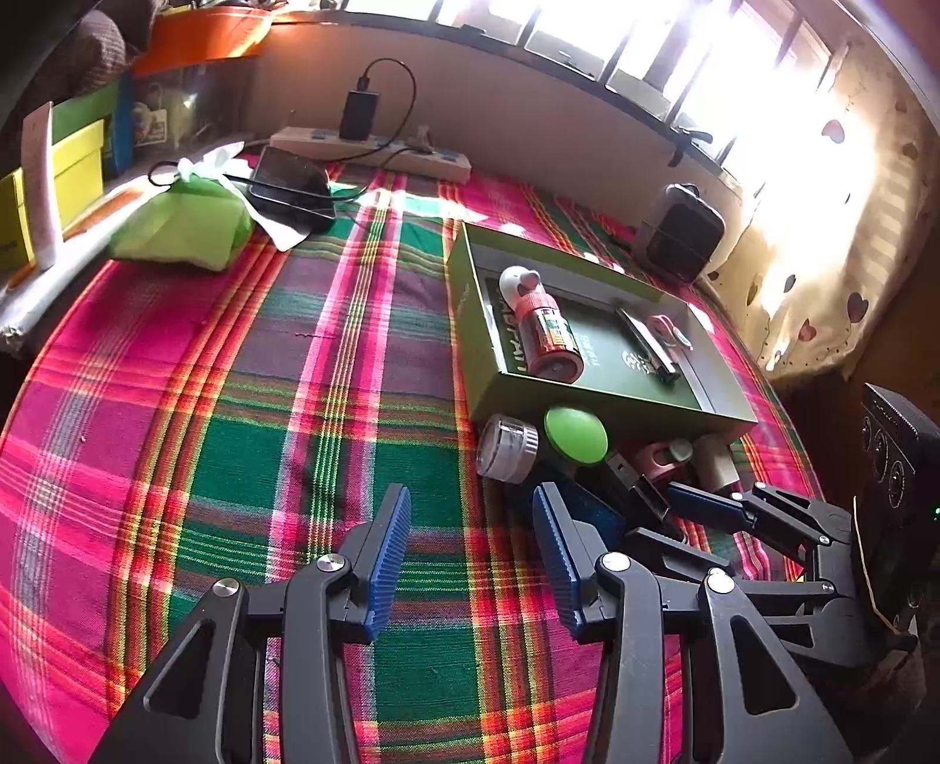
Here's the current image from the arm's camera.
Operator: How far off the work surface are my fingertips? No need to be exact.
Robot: 19 millimeters
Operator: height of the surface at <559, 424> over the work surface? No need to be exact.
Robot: 31 millimeters
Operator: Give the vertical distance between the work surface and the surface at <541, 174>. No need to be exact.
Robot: 23 millimeters
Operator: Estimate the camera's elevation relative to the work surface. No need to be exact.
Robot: 136 millimeters
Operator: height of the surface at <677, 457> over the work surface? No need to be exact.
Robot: 22 millimeters
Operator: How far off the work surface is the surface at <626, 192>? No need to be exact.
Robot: 59 millimeters
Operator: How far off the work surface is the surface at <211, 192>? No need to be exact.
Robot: 54 millimeters
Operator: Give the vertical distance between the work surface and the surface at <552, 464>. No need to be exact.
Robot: 19 millimeters
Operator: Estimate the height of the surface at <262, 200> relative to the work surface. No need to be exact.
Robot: 29 millimeters
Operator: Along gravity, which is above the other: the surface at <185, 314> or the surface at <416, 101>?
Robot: the surface at <416, 101>
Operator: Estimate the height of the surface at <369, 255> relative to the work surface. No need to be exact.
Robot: 0 millimeters
